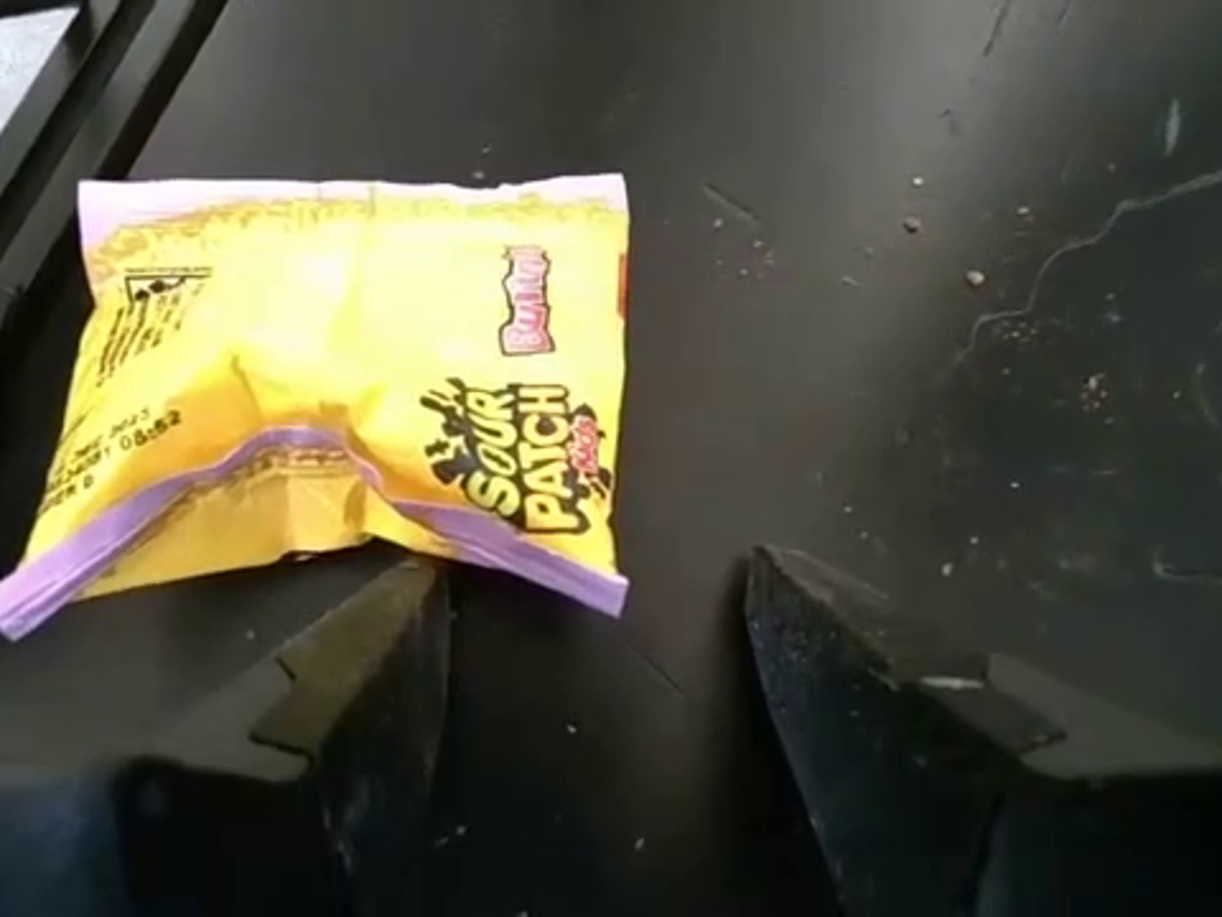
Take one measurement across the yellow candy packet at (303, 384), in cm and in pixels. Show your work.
Real size ≈ 5.5 cm
Edges: (301, 185), (305, 551)
Size in pixels = √((305 - 301)² + (551 - 185)²) = 366 px
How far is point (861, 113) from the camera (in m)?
0.136
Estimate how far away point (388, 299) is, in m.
0.114
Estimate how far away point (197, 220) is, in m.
0.122
